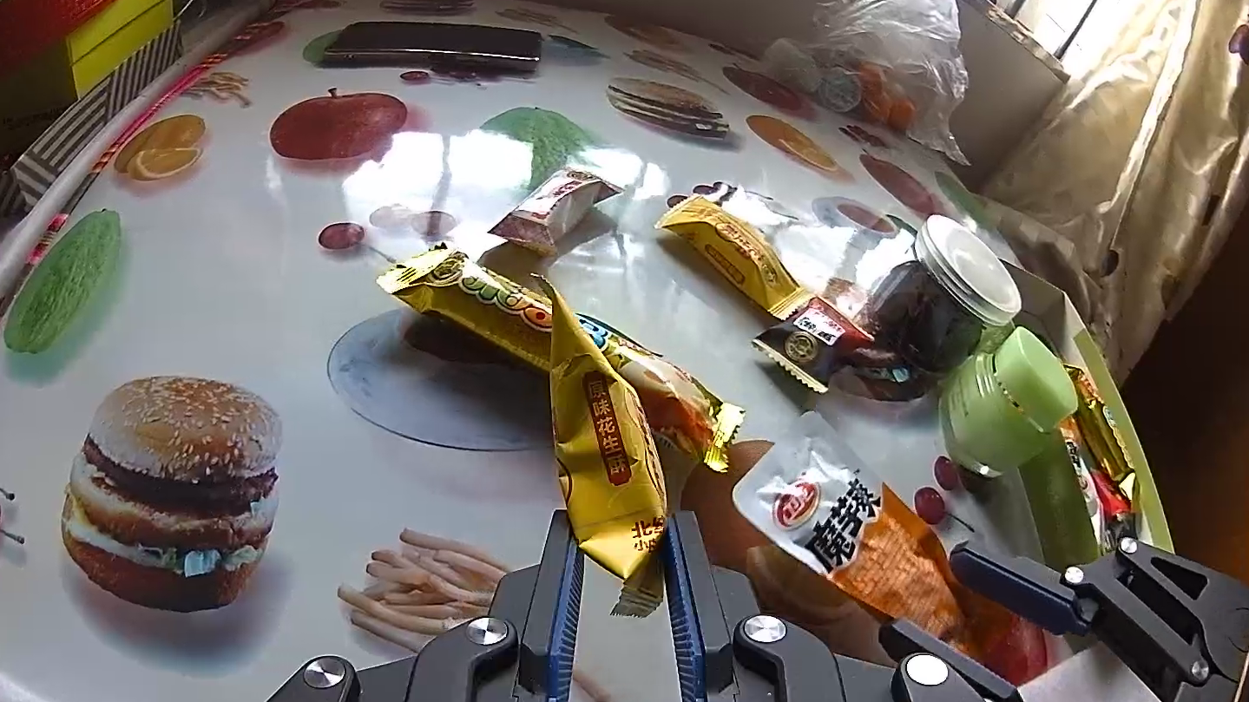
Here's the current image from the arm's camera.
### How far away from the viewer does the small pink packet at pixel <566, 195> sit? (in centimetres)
Approx. 22.1 cm.

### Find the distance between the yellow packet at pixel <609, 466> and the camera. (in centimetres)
Approx. 11.1 cm.

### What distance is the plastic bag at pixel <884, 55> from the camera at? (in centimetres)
Approx. 40.4 cm.

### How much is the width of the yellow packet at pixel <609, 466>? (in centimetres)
Approx. 2.0 cm.

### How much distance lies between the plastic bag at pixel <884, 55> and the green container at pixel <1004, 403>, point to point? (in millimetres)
Approx. 409 mm.

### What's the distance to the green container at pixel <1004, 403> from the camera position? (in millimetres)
Approx. 195 mm.

